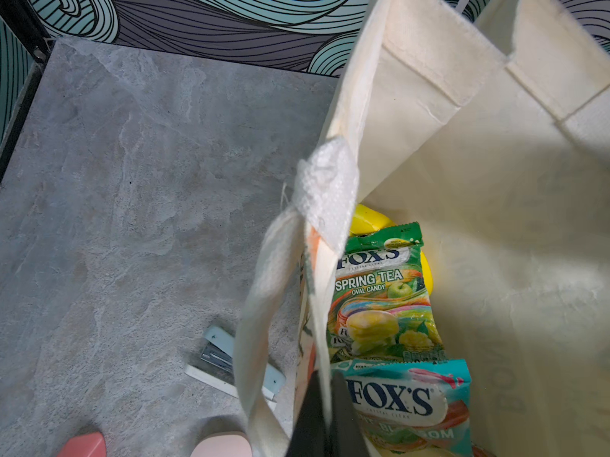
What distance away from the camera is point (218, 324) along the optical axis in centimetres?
31.9

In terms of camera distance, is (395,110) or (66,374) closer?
(395,110)

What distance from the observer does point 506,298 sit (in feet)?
0.766

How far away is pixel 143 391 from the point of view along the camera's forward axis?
0.284 meters

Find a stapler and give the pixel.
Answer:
(220, 357)

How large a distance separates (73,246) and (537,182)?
0.472m

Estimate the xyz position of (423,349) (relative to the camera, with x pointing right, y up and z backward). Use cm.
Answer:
(11.3, -10.8, -23.3)

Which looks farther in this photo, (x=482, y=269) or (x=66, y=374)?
(x=66, y=374)

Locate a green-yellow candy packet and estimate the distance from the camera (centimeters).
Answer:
(383, 302), 25.4 centimeters

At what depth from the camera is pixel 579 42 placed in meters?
0.120

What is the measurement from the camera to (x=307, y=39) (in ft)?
1.609

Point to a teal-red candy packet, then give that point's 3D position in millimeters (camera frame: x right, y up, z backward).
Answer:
(406, 400), at (82, -129, -197)

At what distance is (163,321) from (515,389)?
37.5cm

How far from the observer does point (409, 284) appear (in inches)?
9.88

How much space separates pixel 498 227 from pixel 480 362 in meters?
0.133

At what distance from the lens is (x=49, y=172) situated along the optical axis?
358 mm

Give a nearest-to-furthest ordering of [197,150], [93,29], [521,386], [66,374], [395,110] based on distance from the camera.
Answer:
[395,110], [521,386], [66,374], [197,150], [93,29]

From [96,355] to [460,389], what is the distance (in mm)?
358

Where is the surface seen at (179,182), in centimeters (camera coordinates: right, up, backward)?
(-17.6, 6.1, -38.3)

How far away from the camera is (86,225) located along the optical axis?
1.117 ft
